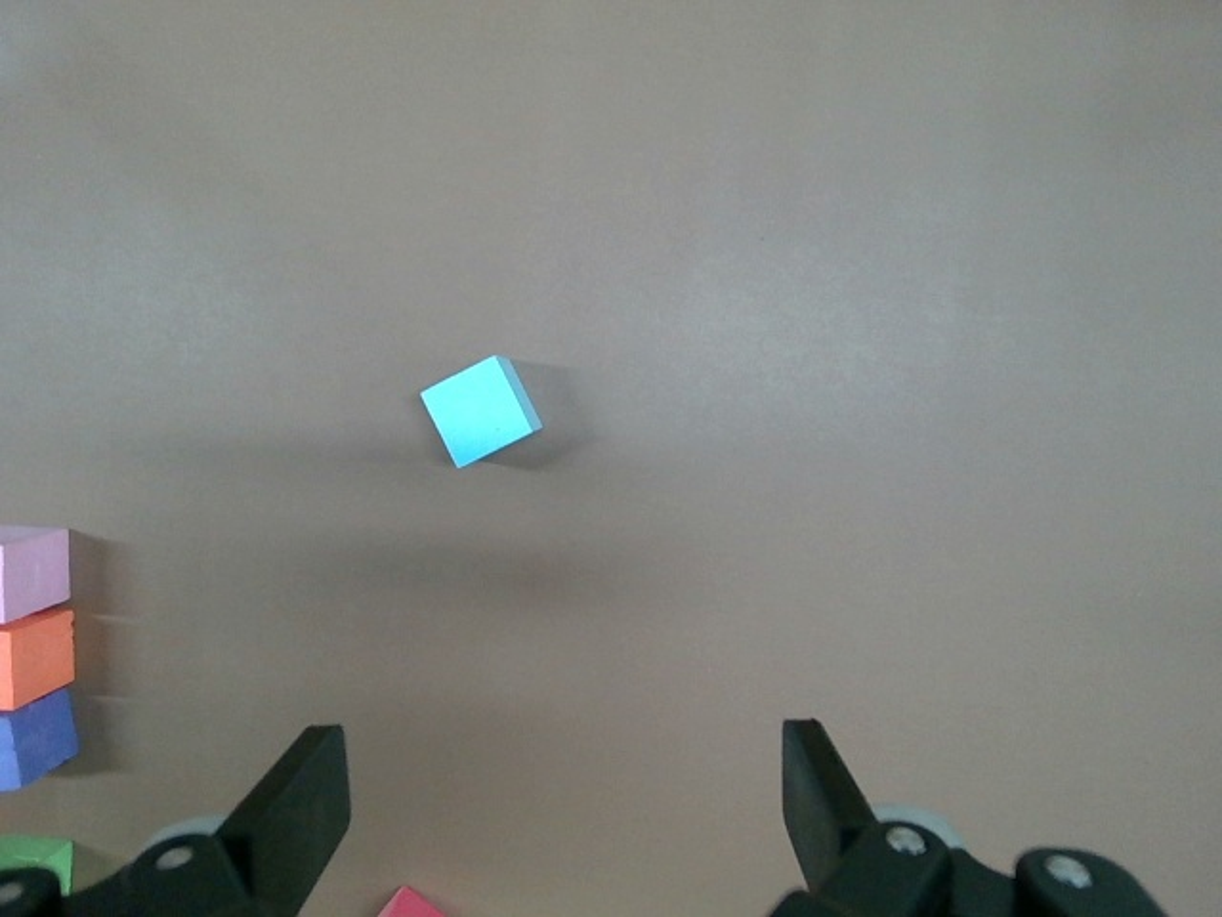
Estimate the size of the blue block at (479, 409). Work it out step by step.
Actual span ≈ 6.6 cm
Edges: (438, 431), (523, 388)
Span in the image = √((523 - 438)² + (431 - 388)²) = 95 px
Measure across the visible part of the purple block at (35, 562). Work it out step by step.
Actual span ≈ 6.5 cm
Edges: (35, 528), (35, 612)
Span in the image = 612 - 528 = 84 px
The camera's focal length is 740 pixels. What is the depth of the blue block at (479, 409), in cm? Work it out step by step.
Depth = focal length × actual span / span in the image = 740 × 6.6 / 95 = 51.4 cm
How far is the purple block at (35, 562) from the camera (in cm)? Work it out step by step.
Depth = focal length × actual span / span in the image = 740 × 6.5 / 84 = 57.3 cm
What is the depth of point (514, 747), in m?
0.596
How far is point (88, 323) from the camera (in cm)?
58.0
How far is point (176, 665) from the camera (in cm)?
60.4
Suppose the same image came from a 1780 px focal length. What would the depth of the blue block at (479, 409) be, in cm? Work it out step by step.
Depth = focal length × actual span / span in the image = 1780 × 6.6 / 95 = 123.7 cm
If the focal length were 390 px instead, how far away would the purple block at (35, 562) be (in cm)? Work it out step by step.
Depth = focal length × actual span / span in the image = 390 × 6.5 / 84 = 30.2 cm
